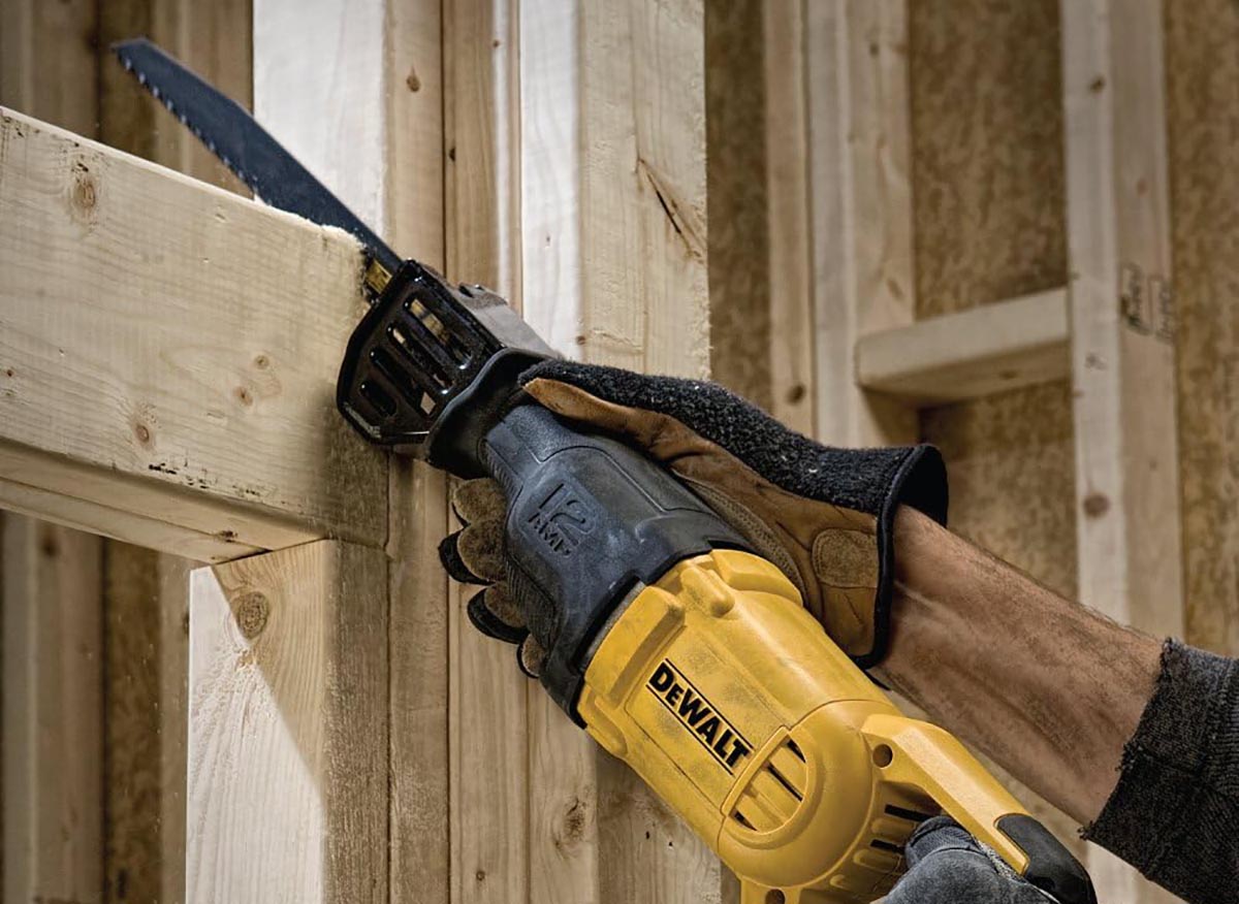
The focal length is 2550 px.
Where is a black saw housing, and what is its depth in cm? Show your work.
Position in the image: (433, 369)
Edge pixels: (410, 453), (452, 287)
Size in the image = sqrt((452 - 410)^2 + (453 - 287)^2) = 171 px
True size ≈ 7.5 cm
Distance from the camera = focal length * true size / size in the image = 2550 * 7.5 / 171 = 111.8 cm
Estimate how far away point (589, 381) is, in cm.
109.9
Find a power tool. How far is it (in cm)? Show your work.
Position in the image: (643, 589)
Edge pixels: (123, 47), (1059, 902)
Size in the image = sqrt((1059 - 123)^2 + (902 - 47)^2) = 1268 px
True size ≈ 53.1 cm
Distance from the camera = focal length * true size / size in the image = 2550 * 53.1 / 1268 = 106.8 cm
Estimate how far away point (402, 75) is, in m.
1.185
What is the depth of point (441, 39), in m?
1.209
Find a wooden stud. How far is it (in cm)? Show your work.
Position in the image: (287, 727)
Edge pixels: (283, 898), (295, 546)
Size in the image = sqrt((295 - 283)^2 + (898 - 546)^2) = 352 px
True size ≈ 15.4 cm
Distance from the camera = focal length * true size / size in the image = 2550 * 15.4 / 352 = 111.6 cm
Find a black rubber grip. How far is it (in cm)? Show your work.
Position in the image: (588, 531)
Edge pixels: (575, 429), (580, 722)
Size in the image = sqrt((580 - 575)^2 + (722 - 429)^2) = 293 px
True size ≈ 12.4 cm
Distance from the camera = focal length * true size / size in the image = 2550 * 12.4 / 293 = 107.9 cm
